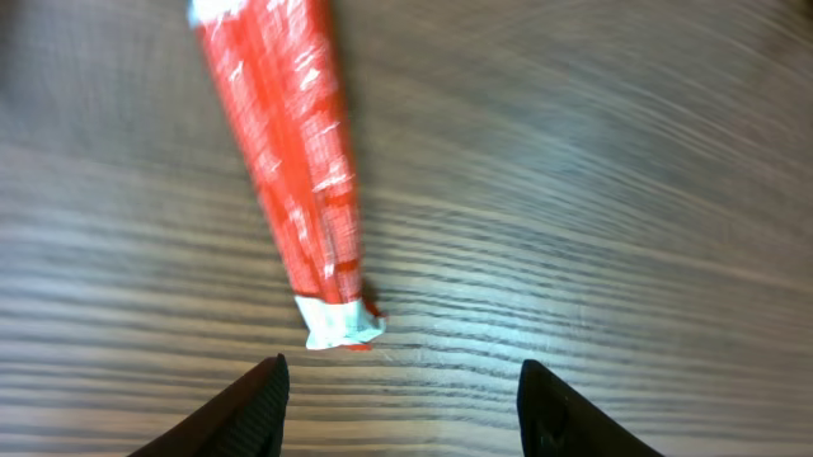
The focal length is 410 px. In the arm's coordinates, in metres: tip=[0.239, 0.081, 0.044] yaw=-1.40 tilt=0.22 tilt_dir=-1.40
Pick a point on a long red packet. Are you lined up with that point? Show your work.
Long red packet: at (267, 37)
Going straight down, the gripper lands at: (367, 257)
Error right in the picture ≈ -0.024 m
Error up in the picture ≈ 0.071 m
Picture right, in the arm's axes = (cos(yaw), sin(yaw)) = (cos(-1.40), sin(-1.40)) = (0.170, -0.985)
Picture up, in the arm's axes = (-sin(yaw), cos(yaw)) = (0.985, 0.170)
Move = error right · picture right + error up · picture up = -0.024 · (0.170, -0.985) + 0.071 · (0.985, 0.170) = (0.066, 0.036) m
New position = tip + move = (0.239, 0.081) + (0.066, 0.036) = (0.305, 0.117) m
Distance to move = √(0.066² + 0.036²) = 0.075 m
Lined up (within 0.02 m)? 0.075 ≥ 0.02, so no
